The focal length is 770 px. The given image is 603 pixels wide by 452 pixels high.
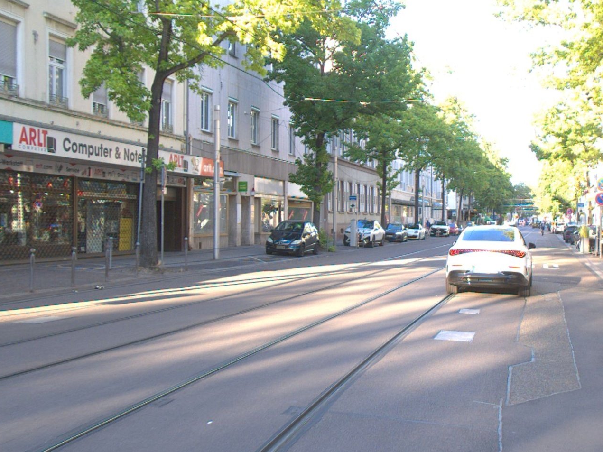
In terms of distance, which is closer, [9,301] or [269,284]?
[9,301]

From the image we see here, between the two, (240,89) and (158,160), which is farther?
(240,89)

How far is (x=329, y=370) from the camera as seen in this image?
7840 millimetres

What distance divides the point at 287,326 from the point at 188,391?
438cm

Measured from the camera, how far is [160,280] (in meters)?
21.2

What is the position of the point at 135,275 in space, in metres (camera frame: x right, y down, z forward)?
(-4.61, 1.33, 21.76)

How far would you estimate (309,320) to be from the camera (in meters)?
11.8

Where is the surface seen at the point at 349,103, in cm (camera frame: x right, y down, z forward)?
(242, -587, 3819)

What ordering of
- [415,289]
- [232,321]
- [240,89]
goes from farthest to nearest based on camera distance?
[240,89] > [415,289] > [232,321]

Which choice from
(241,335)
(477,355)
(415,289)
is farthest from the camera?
(415,289)

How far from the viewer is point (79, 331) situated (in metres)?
11.0

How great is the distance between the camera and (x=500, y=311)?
43.7ft

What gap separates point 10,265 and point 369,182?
5116 cm

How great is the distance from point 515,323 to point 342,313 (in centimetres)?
294

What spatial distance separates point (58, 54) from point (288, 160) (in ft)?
77.9

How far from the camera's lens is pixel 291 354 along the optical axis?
8.75 meters

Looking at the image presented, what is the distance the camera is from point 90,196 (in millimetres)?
28251

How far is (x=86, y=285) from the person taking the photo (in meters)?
19.2

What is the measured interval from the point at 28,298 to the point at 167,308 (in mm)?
3922

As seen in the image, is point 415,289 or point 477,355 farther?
point 415,289

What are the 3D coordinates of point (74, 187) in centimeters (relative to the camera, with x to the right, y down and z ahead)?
(-791, -127, 2730)

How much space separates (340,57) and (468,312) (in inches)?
1012

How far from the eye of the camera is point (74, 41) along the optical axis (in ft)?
72.8
